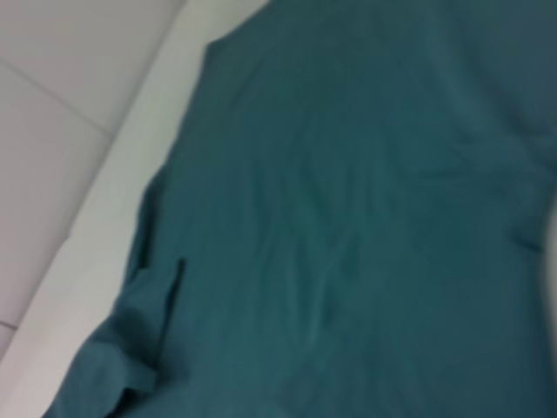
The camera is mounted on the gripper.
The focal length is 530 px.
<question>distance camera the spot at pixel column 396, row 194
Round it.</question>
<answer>34 cm</answer>
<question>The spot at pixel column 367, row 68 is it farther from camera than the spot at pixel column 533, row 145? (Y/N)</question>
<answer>Y</answer>
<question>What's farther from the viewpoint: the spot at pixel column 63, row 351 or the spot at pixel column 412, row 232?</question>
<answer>the spot at pixel column 63, row 351</answer>
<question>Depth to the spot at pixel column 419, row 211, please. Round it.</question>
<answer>32 cm</answer>
